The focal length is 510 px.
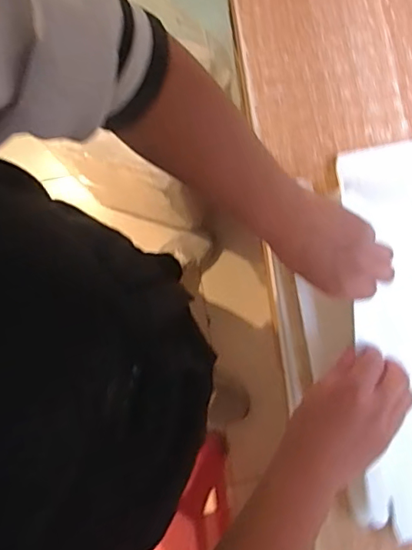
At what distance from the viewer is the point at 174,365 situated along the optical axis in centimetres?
46.4

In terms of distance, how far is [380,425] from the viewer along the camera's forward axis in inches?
16.54

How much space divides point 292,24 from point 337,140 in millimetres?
140

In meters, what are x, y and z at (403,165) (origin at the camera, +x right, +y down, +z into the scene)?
(0.205, -0.115, 0.484)

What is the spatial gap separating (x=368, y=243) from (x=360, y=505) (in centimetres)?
24.7

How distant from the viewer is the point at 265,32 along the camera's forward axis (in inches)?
20.67

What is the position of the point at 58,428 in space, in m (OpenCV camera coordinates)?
(-0.098, 0.101, 0.414)

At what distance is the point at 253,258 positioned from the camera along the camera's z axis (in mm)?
1283

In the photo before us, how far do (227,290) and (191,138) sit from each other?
1007mm

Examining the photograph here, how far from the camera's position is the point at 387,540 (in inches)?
19.90

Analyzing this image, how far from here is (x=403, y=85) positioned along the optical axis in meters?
0.49

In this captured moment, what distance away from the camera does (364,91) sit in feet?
1.65

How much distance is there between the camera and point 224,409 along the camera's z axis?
133.7cm

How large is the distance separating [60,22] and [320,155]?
0.34m

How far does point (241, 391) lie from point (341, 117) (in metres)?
0.94

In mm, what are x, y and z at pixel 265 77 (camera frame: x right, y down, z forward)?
(65, -217, 517)

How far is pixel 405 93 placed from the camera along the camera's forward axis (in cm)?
49.3

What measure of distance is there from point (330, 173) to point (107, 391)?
11.19 inches
